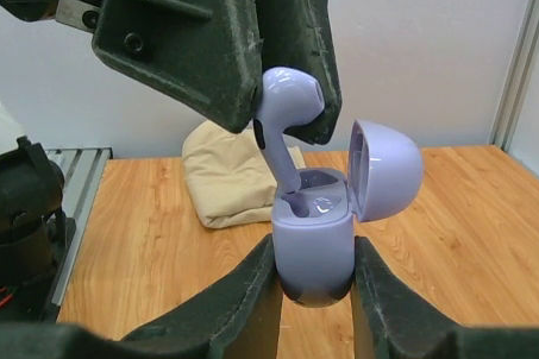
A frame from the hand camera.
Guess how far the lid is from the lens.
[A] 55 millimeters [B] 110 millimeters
[B]
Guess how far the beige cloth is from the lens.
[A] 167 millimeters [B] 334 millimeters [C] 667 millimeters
[C]
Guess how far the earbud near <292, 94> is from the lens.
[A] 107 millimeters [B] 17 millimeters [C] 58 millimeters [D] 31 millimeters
[A]
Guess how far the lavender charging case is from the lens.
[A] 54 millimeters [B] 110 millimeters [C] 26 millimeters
[B]
